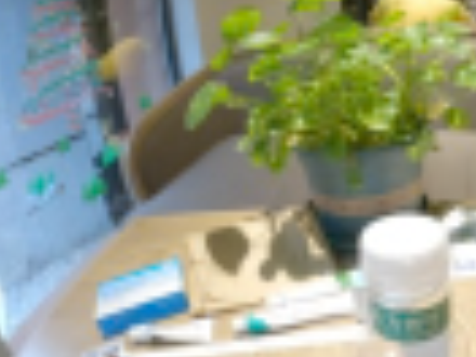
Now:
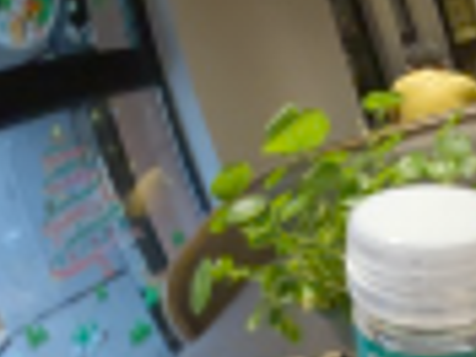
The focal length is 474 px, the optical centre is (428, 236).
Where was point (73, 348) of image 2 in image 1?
[27, 197]
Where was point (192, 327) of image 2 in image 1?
[147, 188]
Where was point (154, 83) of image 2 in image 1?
out of view
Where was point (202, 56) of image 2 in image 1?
out of view
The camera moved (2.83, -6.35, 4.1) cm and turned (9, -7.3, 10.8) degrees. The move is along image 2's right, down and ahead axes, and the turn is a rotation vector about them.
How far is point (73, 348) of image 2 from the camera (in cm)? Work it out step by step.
Match in image 1: (27, 197)
Lens distortion: too large to triangulate
Depth by eye ≈ 95.7 cm
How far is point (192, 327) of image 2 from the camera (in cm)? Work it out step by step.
Match in image 1: (147, 188)
Lens distortion: too large to triangulate
Depth by eye ≈ 113.2 cm
